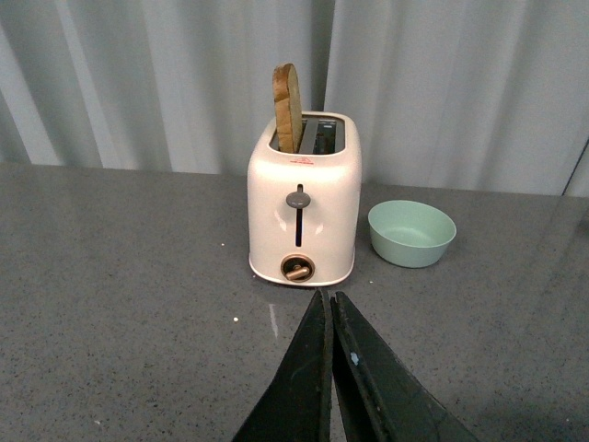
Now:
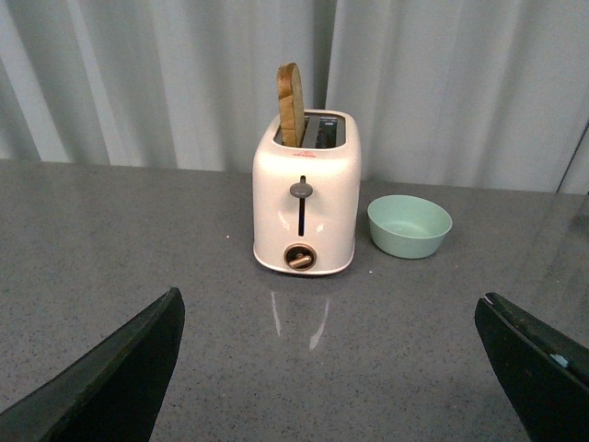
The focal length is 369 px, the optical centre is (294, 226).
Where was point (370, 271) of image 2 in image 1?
[371, 281]
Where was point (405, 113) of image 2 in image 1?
[406, 114]
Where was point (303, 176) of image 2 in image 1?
[300, 184]
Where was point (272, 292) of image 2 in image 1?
[269, 304]
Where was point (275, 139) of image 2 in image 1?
[271, 144]
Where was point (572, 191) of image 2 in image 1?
[579, 193]
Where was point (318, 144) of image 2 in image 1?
[317, 148]
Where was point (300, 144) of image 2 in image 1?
[297, 149]
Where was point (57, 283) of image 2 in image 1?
[43, 295]
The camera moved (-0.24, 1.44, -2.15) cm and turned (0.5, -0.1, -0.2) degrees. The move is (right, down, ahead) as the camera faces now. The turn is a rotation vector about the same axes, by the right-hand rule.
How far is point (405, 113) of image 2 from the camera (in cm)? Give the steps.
Match in image 1: (406, 114)
Lens distortion: small
With the camera's turn undone = (406, 114) rotated by (-0.5, 0.1, 0.2) degrees = (407, 118)
Shift in y = 118 − 113 = 5 px, too small to triangulate
Depth by eye ≈ 66.2 cm
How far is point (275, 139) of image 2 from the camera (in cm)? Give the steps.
Match in image 1: (271, 144)
Lens distortion: small
With the camera's turn undone = (271, 144) rotated by (-0.5, 0.1, 0.2) degrees = (272, 147)
Shift in y = 147 − 139 = 8 px, too small to triangulate
Depth by eye ≈ 44.8 cm
